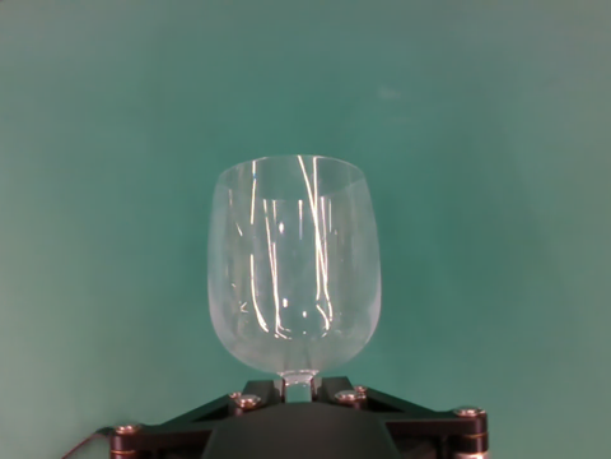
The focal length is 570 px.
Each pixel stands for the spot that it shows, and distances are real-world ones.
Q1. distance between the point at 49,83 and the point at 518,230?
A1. roughly 32.0 centimeters

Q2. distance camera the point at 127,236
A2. The point at 127,236 sits about 37.7 centimeters away.

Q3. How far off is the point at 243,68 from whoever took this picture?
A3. About 37.6 centimeters from the camera.

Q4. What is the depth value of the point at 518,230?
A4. Roughly 35.8 centimeters from the viewpoint.

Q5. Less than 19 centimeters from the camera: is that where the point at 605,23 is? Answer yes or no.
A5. no

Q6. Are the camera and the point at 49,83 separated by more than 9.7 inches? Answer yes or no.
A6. yes

